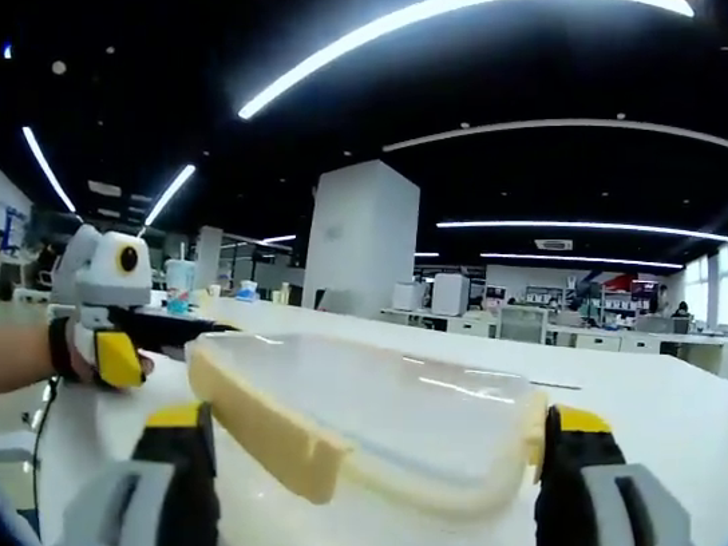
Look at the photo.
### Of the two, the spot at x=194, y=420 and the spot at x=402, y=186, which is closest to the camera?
spot at x=194, y=420

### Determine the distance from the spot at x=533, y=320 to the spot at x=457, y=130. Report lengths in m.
1.99

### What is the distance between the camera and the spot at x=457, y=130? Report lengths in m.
2.53

